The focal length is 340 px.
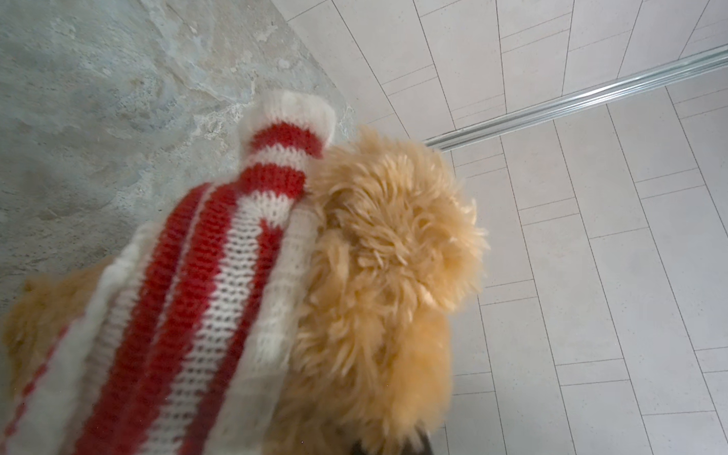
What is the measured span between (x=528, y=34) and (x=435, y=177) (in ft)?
2.356

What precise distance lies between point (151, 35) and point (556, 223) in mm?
802

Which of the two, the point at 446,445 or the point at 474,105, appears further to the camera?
the point at 474,105

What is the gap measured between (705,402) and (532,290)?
0.347 m

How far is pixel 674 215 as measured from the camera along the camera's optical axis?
2.247 ft

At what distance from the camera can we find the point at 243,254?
0.086 m

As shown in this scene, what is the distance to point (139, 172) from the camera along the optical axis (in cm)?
27.8

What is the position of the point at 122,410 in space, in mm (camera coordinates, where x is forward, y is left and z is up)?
(76, 50, -36)

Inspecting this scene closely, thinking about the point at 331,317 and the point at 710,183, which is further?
the point at 710,183

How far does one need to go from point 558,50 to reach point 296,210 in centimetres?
80.4

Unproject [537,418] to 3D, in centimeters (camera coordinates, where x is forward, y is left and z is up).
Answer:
(69.9, -36.6, -37.5)

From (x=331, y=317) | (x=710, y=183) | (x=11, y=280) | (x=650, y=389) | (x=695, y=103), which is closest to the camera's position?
(x=331, y=317)

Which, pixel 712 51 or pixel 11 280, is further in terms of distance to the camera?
pixel 712 51

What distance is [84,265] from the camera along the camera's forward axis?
232 millimetres

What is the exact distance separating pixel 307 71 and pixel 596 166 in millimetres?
683

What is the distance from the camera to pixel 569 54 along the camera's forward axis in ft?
2.286

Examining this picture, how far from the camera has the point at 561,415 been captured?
2.240 feet

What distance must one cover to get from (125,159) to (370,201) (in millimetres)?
259

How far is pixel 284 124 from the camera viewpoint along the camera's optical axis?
108 mm

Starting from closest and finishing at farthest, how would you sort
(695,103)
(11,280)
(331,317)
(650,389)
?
(331,317)
(11,280)
(650,389)
(695,103)

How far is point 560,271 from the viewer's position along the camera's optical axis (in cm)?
74.7

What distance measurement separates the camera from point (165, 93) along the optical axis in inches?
12.42

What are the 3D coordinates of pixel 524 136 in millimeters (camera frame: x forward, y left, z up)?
(855, -417, 219)
